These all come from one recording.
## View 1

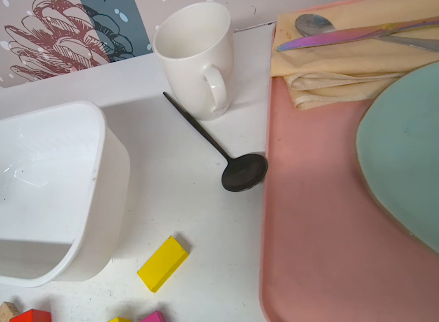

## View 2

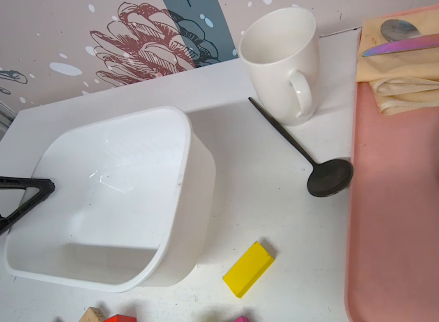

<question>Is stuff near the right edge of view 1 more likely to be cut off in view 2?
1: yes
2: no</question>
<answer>1</answer>
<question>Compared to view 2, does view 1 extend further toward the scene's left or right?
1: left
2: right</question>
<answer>2</answer>
